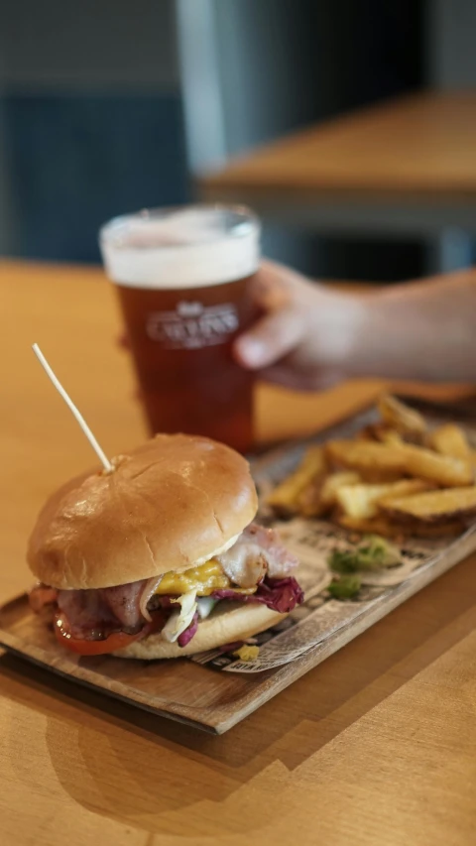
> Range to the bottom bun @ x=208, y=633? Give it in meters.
0.717 m
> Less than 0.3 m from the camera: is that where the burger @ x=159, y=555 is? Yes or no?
no
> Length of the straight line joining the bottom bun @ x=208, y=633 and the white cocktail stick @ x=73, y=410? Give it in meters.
0.122 m
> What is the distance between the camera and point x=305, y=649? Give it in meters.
0.706 m
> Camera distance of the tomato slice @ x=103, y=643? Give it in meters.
0.713 m
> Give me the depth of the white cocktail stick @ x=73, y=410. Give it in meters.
0.745 m
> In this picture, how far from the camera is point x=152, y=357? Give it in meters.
0.938 m
